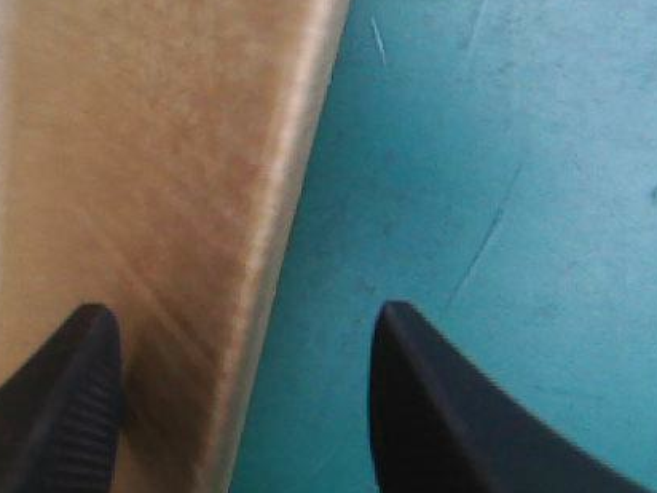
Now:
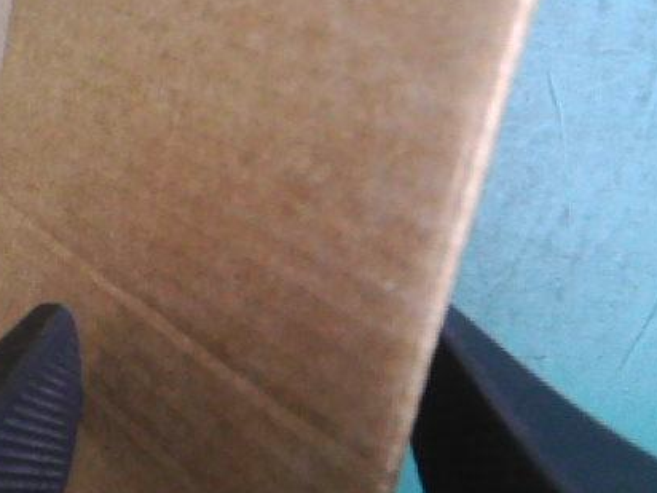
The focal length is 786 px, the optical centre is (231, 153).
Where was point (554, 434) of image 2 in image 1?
on the gripper
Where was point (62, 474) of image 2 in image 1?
on the gripper
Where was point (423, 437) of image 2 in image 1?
on the gripper
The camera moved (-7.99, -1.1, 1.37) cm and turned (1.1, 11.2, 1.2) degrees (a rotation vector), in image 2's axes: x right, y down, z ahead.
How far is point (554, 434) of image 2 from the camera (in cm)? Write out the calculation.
Match in image 1: it moves with the camera, so can't triangulate
Estimated depth ≈ 8.2 cm
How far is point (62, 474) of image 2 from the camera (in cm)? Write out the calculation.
Match in image 1: it moves with the camera, so can't triangulate
Estimated depth ≈ 11.2 cm
